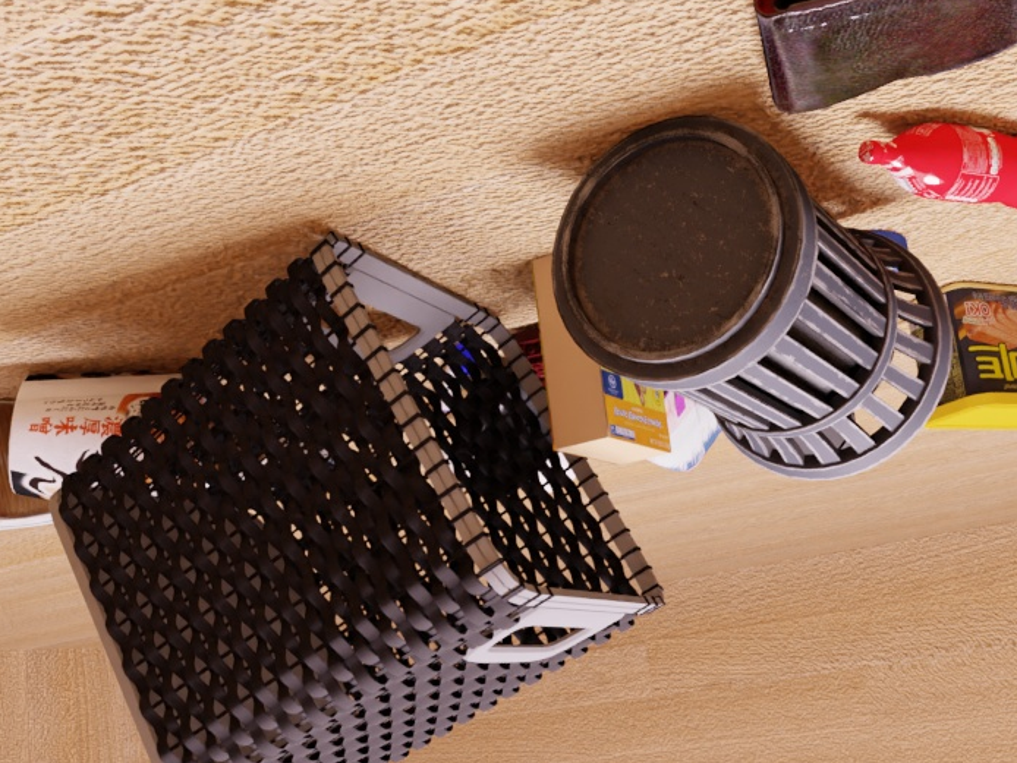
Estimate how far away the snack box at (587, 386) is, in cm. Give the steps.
Endpoints: (549, 255), (573, 454)
Real span ≈ 13.1 cm
Apparent span = √((573 - 549)² + (454 - 255)²) = 200 px
Focal length ≈ 1340 px
Distance from the camera = focal length × real span / apparent span = 1340 × 13.1 / 200 = 87.8 cm
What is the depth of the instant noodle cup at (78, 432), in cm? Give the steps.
Endpoints: (17, 494), (145, 374)
Real span ≈ 12.8 cm
Apparent span = √((145 - 17)² + (494 - 374)²) = 175 px
Distance from the camera = focal length × real span / apparent span = 1340 × 12.8 / 175 = 98.0 cm
